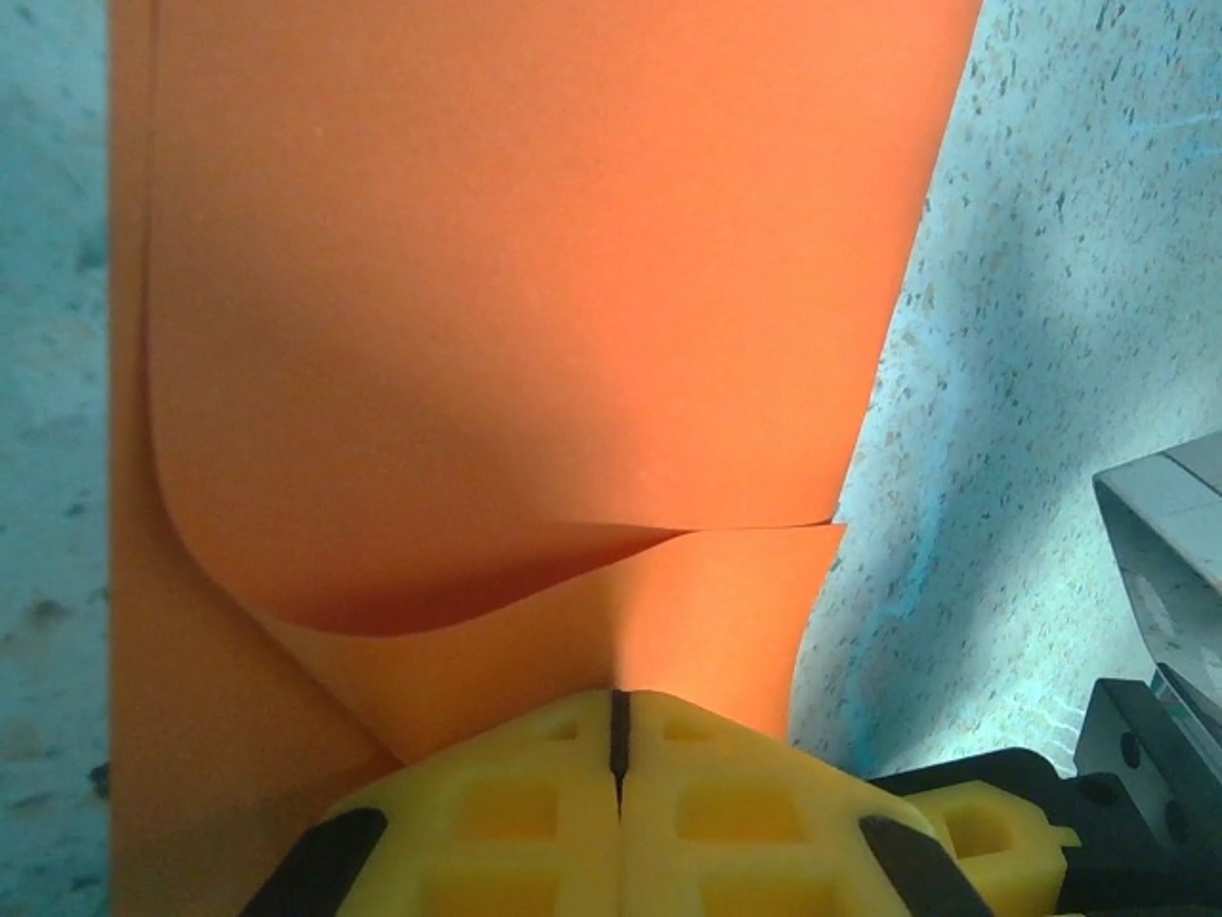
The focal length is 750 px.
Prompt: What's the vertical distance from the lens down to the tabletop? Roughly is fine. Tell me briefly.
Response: The camera is at 56 mm.

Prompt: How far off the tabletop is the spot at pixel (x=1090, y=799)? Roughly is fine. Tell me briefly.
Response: Its height is 40 mm.

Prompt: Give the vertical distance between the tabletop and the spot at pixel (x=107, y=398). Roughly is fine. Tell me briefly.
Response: It's 0 mm up.

